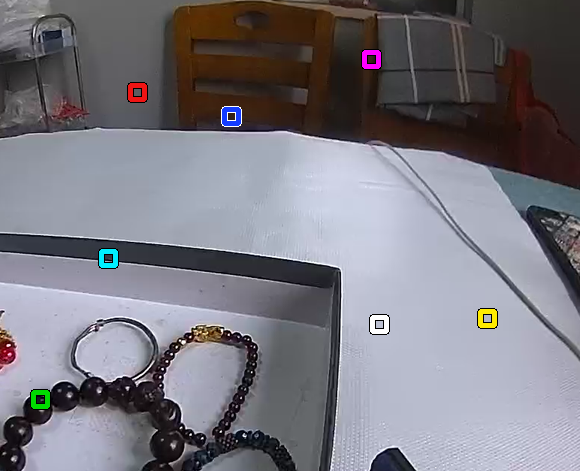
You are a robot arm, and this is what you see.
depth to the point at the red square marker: 1.251m
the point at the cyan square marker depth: 0.258m
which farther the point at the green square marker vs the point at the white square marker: the point at the white square marker
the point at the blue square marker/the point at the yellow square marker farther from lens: the point at the blue square marker
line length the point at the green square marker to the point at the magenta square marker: 1.056m
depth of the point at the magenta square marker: 1.052m
